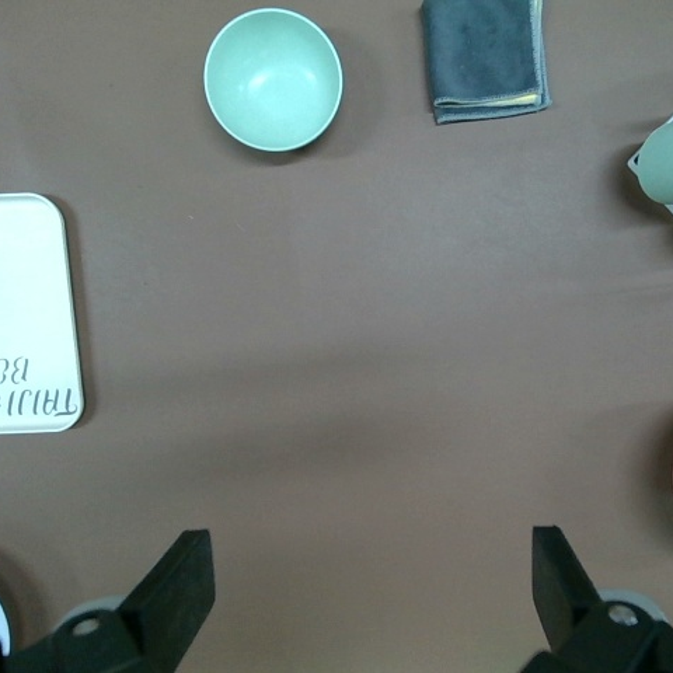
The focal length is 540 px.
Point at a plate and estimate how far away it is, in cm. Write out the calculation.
Pixel: (18, 356)
Endpoints: (20, 194), (20, 432)
Size in pixels = 432 − 194 = 238 px
Physical size ≈ 26.9 cm
Distance from the camera = focal length × physical size / size in pixels = 540 × 26.9 / 238 = 61.0 cm
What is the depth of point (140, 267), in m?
0.600
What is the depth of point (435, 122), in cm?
58.0
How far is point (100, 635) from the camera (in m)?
0.100
